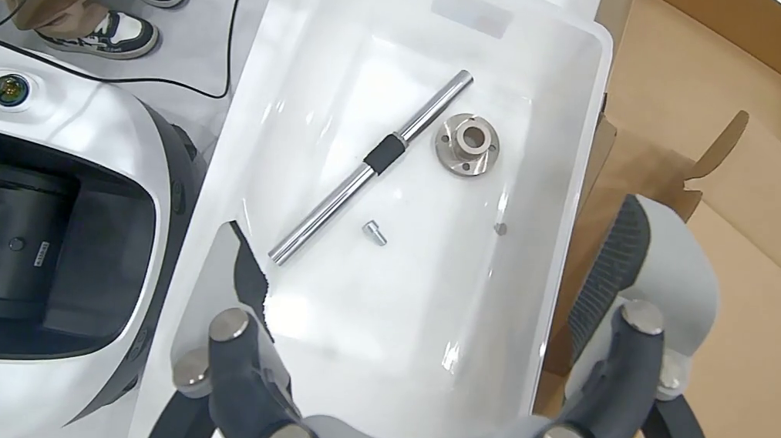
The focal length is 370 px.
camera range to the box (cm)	23.5
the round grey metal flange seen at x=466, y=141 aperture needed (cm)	5.7
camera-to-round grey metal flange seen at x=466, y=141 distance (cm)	31.9
